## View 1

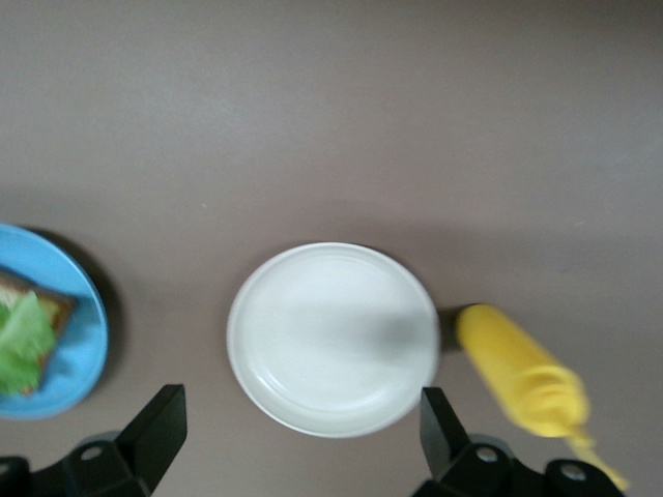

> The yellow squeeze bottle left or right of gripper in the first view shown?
right
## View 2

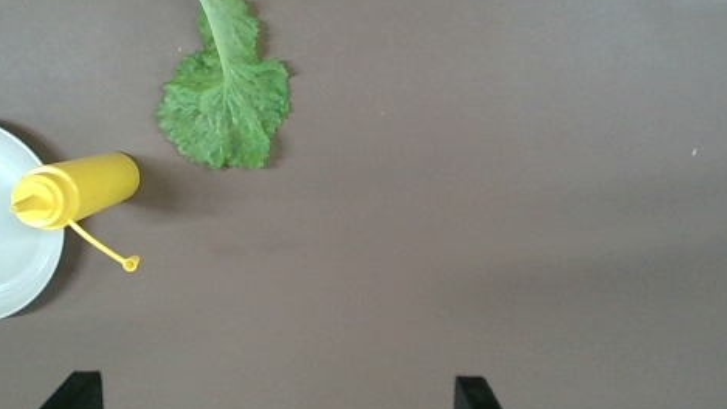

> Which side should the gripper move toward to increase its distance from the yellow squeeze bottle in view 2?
right
